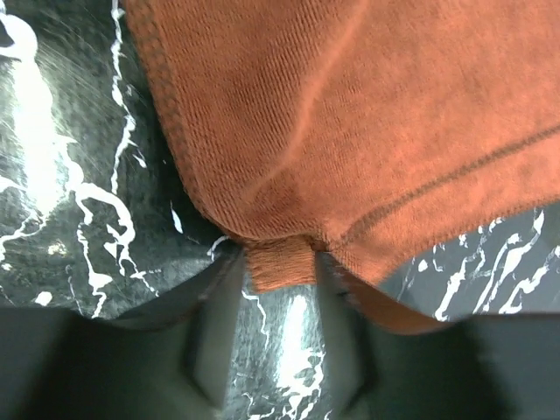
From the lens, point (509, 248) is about 22 cm away.
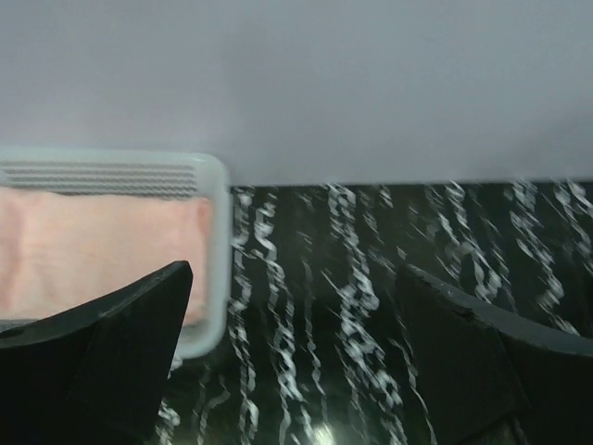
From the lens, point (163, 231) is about 51 cm away.
